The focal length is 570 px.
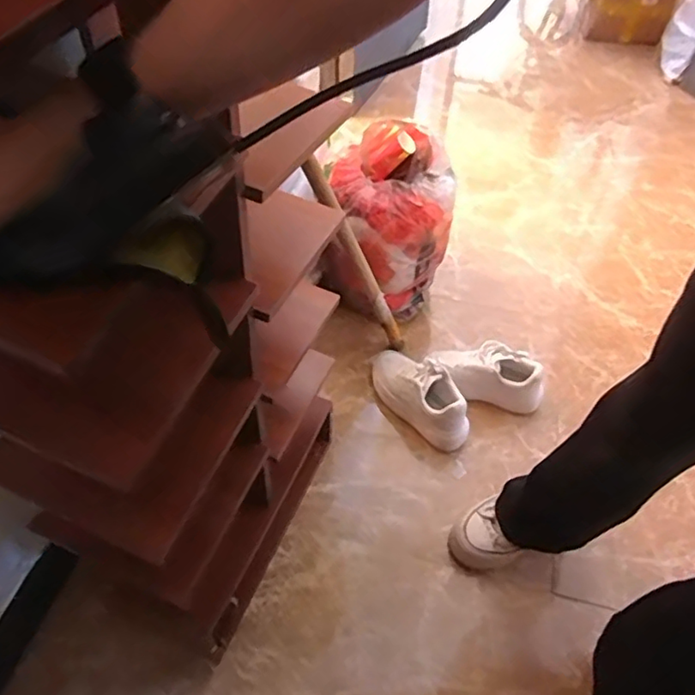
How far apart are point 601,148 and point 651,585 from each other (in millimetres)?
1496

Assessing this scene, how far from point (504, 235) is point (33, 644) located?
1326 millimetres

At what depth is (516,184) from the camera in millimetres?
1738

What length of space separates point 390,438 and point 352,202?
1.460ft

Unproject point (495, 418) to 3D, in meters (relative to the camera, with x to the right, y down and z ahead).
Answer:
(0.282, 0.135, 1.093)

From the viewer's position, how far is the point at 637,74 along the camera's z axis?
2.266m

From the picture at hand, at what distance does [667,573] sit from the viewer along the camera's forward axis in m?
0.904

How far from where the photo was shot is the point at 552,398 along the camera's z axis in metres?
1.127

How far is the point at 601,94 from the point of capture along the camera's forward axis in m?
2.198

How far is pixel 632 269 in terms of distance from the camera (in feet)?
4.575

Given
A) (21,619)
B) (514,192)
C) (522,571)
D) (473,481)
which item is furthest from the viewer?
(514,192)

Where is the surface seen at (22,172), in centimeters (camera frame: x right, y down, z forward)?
(-15.2, -8.2, 26.7)

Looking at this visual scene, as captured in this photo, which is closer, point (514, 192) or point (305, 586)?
point (305, 586)

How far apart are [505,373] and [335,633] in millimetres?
525

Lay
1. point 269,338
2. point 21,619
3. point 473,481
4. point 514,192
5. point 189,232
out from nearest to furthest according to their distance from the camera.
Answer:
1. point 189,232
2. point 269,338
3. point 21,619
4. point 473,481
5. point 514,192

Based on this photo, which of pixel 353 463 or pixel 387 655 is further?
pixel 353 463

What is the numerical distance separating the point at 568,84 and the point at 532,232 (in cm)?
106.5

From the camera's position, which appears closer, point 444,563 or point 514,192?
point 444,563

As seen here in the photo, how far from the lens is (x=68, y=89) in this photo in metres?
0.261

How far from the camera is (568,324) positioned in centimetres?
125.1

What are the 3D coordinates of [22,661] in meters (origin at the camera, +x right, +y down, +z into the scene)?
(-0.440, 0.425, 0.775)

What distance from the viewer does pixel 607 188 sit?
168.2cm

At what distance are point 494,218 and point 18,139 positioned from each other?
4.823 ft
